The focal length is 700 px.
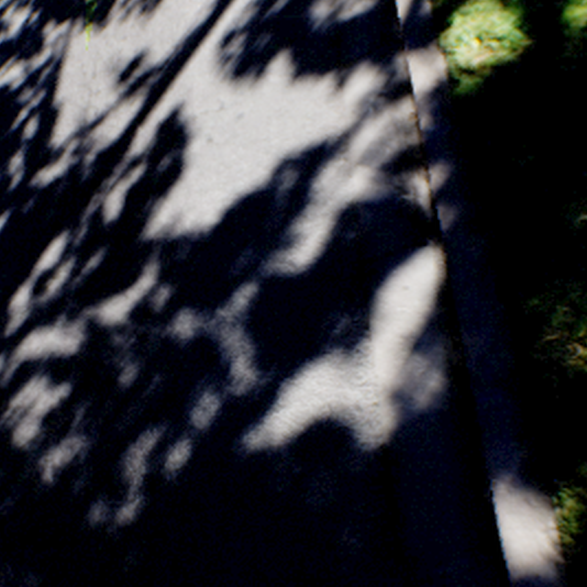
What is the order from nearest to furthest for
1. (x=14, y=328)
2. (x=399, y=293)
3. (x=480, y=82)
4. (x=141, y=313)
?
(x=399, y=293) → (x=480, y=82) → (x=141, y=313) → (x=14, y=328)

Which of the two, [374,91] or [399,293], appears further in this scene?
[374,91]

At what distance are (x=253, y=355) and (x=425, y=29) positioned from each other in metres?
1.79

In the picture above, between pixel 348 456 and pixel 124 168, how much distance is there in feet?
8.49

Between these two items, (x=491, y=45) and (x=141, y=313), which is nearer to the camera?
(x=491, y=45)

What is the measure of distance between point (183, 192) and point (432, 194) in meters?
1.48

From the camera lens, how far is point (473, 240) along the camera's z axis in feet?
9.31

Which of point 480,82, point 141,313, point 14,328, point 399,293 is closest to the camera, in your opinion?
point 399,293

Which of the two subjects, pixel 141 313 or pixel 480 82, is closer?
pixel 480 82

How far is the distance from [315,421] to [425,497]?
0.54 meters

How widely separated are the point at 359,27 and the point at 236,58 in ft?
2.72

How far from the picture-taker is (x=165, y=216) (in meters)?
3.98

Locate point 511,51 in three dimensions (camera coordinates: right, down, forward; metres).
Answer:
(0.90, -1.03, 3.28)

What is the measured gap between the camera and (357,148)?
3.57 metres

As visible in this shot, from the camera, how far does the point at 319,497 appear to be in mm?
2665

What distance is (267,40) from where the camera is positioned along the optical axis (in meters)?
4.43

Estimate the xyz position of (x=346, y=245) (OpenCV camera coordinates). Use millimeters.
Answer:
(215, -210, 3275)

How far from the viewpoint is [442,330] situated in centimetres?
283

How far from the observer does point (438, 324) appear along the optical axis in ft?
9.35

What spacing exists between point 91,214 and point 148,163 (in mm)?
480

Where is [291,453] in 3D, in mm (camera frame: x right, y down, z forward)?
(-23, 649, 2818)

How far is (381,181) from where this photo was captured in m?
3.39

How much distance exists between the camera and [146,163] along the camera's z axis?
4348 mm
